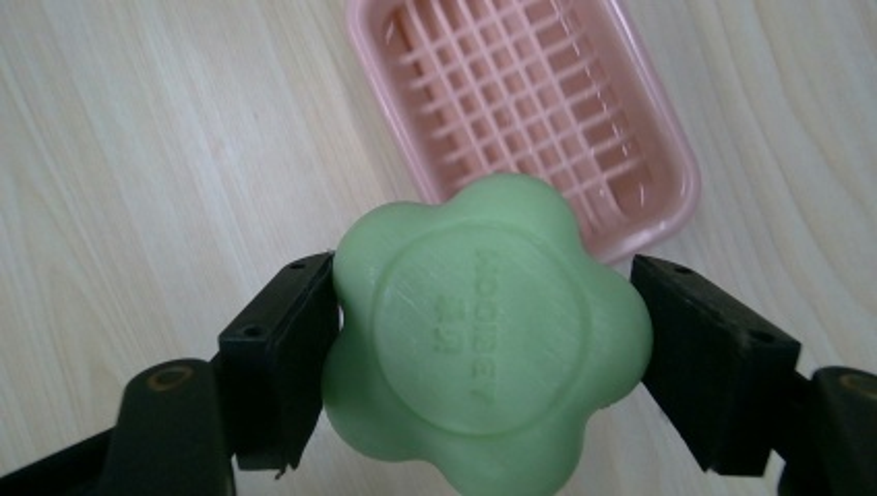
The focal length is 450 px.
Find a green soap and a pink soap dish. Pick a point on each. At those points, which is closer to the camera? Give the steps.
Green soap: at (495, 344), depth ≈ 7.2 cm
Pink soap dish: at (516, 83), depth ≈ 16.1 cm
Comparison: 7.2 < 16.1
Closer to the camera: green soap
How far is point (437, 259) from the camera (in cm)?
7.4
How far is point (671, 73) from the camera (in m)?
0.17
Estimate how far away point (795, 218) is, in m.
0.17
